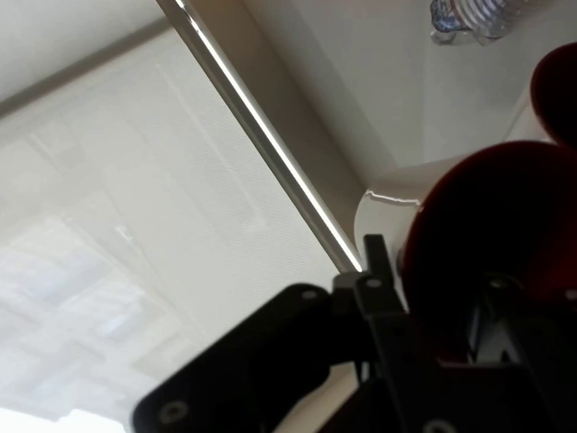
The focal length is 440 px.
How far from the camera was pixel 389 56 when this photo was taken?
0.655 m

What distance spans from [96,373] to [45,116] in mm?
625

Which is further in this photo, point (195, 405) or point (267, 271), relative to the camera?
point (267, 271)

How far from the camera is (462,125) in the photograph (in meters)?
0.596

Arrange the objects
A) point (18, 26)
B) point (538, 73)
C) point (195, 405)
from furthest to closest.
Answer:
point (18, 26), point (538, 73), point (195, 405)

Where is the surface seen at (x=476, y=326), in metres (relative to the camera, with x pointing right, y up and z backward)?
(0.054, -0.031, -0.122)

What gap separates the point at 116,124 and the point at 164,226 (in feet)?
0.861

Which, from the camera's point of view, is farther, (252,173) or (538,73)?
(252,173)

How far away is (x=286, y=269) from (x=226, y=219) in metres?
0.205

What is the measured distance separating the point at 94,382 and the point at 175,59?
82.1cm

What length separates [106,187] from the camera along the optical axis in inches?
42.65

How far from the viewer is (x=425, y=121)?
0.672 meters

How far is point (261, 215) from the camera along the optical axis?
113.8cm

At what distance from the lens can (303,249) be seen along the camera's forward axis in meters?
1.161

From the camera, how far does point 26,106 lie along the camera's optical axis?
1.050 metres

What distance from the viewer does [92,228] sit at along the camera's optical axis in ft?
3.560

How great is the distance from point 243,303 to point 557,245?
40.59 inches

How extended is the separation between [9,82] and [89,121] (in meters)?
0.177

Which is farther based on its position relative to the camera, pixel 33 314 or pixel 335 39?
pixel 33 314

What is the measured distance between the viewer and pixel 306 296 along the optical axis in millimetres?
118

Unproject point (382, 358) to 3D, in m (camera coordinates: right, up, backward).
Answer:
(0.019, -0.029, -0.088)

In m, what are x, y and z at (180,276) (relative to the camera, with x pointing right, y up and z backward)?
(-0.267, -0.151, -1.127)

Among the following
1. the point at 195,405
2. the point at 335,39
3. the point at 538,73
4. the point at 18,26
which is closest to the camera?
the point at 195,405
